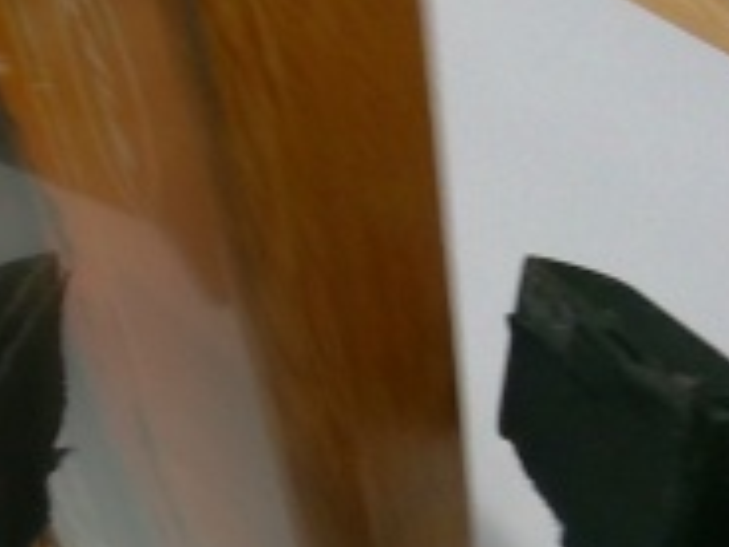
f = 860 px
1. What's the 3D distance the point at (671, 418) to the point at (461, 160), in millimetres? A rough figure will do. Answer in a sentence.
The Euclidean distance from the point at (671, 418) to the point at (461, 160) measures 284mm.
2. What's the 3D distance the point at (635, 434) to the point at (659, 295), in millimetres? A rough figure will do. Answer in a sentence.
The Euclidean distance from the point at (635, 434) to the point at (659, 295) measures 249mm.
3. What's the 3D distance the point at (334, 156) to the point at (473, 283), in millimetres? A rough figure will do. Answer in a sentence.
The Euclidean distance from the point at (334, 156) to the point at (473, 283) measures 241mm.
